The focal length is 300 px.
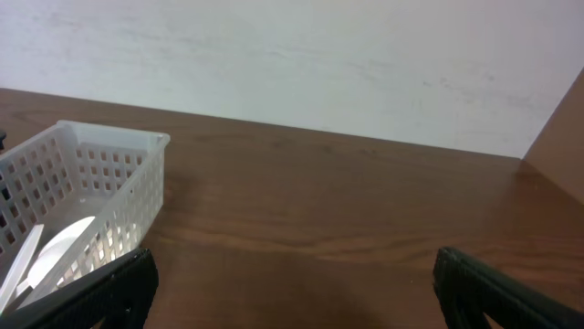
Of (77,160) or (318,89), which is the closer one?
(77,160)

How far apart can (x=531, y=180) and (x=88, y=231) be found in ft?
2.367

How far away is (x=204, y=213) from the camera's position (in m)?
0.361

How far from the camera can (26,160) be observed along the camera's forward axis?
0.279 meters

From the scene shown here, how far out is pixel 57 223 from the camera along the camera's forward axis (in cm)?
30.4

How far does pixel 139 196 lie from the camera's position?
0.913 feet

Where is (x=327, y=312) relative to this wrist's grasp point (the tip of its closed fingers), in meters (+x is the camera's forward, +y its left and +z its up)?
(0.176, -0.035, -0.102)

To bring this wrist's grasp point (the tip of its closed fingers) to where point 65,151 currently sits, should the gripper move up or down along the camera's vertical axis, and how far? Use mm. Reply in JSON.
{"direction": "up", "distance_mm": 48}

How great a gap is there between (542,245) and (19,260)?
23.62 inches

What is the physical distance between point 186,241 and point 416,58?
0.513 m

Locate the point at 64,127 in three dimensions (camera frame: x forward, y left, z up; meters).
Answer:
(0.312, 0.239, 0.038)

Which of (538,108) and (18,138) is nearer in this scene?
(18,138)

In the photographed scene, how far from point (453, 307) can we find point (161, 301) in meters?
0.247

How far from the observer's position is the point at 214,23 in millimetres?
528

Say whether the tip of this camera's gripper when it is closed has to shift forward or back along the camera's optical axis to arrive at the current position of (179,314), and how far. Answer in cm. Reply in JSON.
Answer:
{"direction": "forward", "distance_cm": 15.4}

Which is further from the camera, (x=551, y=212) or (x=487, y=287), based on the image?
(x=551, y=212)

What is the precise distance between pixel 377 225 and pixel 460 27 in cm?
40.8

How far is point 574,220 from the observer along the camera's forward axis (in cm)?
47.3

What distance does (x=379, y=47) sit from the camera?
0.550m

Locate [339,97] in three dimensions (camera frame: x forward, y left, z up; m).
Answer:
(0.597, -0.102, 0.132)

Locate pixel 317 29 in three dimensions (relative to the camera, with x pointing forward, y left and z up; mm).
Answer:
(533, -50, 241)

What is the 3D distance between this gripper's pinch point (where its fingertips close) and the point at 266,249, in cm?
24.1

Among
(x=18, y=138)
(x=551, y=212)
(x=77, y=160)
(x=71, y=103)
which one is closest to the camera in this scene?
(x=77, y=160)

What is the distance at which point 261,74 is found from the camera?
57.3 cm

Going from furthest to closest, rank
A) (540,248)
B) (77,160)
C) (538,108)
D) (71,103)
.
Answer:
(538,108), (71,103), (540,248), (77,160)

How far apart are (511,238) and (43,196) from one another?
0.577m

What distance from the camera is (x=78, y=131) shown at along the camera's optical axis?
315mm
